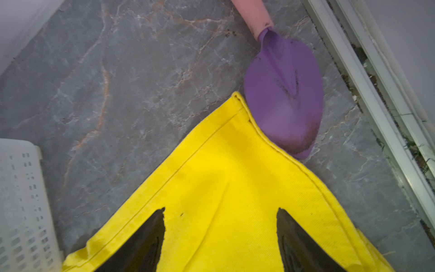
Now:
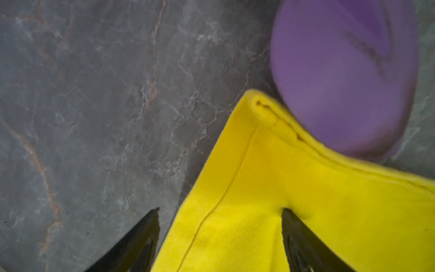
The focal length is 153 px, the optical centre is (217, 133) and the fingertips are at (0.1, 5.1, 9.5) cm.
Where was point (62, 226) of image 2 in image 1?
[97, 135]
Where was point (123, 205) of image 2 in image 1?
[142, 135]
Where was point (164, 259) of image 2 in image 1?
[151, 181]
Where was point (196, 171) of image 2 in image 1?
[194, 129]
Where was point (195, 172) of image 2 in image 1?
[192, 128]
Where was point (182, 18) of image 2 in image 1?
[217, 47]
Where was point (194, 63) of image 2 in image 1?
[215, 70]
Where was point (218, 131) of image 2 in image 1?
[213, 109]
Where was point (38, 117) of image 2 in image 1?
[122, 65]
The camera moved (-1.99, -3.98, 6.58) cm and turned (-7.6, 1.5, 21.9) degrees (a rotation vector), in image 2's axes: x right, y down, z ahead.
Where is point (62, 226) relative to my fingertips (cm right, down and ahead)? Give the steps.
In image 1: (97, 135)
Lens distortion: small
Corrected for the turn = (97, 135) rotated by (7.6, -1.5, -21.9) degrees = (98, 161)
Shift in y = 161 - 226 = -65 px
Pixels from centre = 161 - 133 = 28 px
Depth = (focal length · move down - pixels from centre · move ahead) / shift = (153 · (-3.98) - 28 · 6.58) / (-65) = (-608.94 - 184.24) / (-65) = -793.18 / (-65) = 12.2 cm
Right of the camera ≈ -12.5 cm
Down from the camera ≈ 7.0 cm
Offset = (right, down, depth) - fingertips = (-12.5, 7.0, 12.2) - (0.1, 5.1, 9.5) = (-12.6, 1.9, 2.7) cm
If I closed now, would that point be between the fingertips? no
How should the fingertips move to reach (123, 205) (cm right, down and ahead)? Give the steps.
In image 1: (142, 135)
Lens distortion: small
Corrected for the turn = (142, 135) rotated by (7.6, -1.5, -21.9) degrees = (140, 144)
Shift in y = 144 - 205 = -61 px
Pixels from centre = 144 - 133 = 11 px
Depth = (focal length · move down - pixels from centre · move ahead) / shift = (153 · (-3.98) - 11 · 6.58) / (-61) = (-608.94 - 72.38) / (-61) = -681.32 / (-61) = 11.2 cm
Right of the camera ≈ -6.9 cm
Down from the camera ≈ 4.9 cm
Offset = (right, down, depth) - fingertips = (-6.9, 4.9, 11.2) - (0.1, 5.1, 9.5) = (-7.0, -0.2, 1.7) cm
If I closed now, would that point be between the fingertips? no
